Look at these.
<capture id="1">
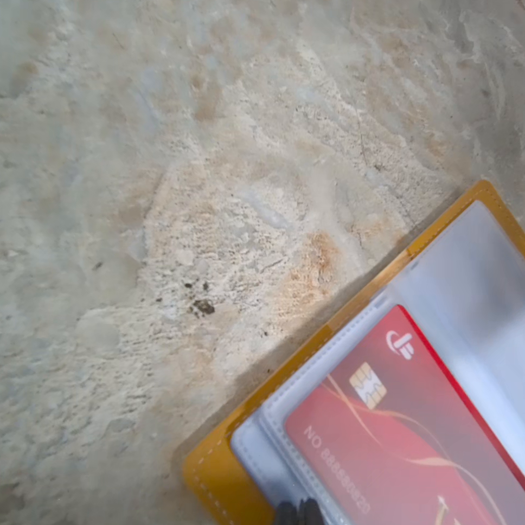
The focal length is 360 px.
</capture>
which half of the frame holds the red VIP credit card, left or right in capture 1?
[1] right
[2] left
1
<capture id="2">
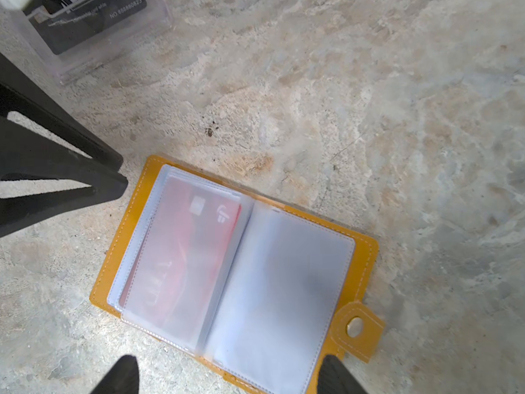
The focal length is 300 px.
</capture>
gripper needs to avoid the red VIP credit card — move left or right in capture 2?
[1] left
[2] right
2
